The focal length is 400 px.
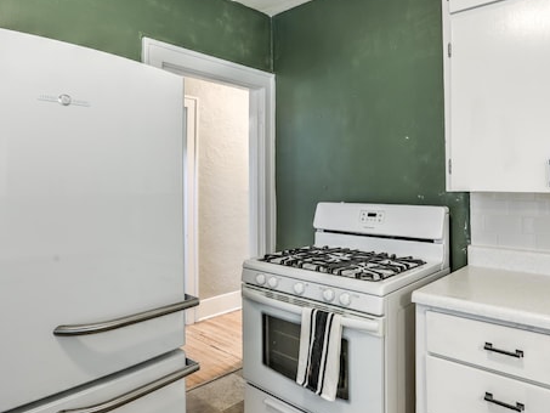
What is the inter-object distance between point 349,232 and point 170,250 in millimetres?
1122

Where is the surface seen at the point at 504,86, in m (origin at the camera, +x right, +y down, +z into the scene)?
(0.87, -0.45, 1.43)

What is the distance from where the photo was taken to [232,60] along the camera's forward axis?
2.57 meters

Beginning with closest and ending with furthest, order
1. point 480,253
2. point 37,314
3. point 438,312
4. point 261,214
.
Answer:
point 37,314 < point 438,312 < point 480,253 < point 261,214

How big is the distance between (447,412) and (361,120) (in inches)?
60.8

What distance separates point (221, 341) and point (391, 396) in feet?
6.50

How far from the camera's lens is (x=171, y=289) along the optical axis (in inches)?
57.3

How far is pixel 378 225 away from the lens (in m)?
2.10

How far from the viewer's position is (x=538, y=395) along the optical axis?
1.18m

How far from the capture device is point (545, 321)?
1.14m

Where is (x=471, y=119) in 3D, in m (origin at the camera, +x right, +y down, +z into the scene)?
(0.78, -0.35, 1.52)

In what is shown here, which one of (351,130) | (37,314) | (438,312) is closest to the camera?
(37,314)

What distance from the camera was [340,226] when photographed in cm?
229

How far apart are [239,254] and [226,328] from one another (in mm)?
768

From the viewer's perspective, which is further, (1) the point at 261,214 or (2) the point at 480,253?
(1) the point at 261,214

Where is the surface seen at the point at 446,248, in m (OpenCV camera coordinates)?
(0.83, 0.20, 1.88)

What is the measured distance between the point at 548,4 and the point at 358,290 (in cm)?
124

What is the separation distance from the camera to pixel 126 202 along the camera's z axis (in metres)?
1.31

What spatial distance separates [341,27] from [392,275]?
158 centimetres

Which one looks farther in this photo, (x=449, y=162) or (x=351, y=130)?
(x=351, y=130)

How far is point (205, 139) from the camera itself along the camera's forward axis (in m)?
3.76

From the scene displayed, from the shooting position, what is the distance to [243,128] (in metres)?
4.10

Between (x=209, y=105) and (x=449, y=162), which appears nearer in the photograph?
(x=449, y=162)
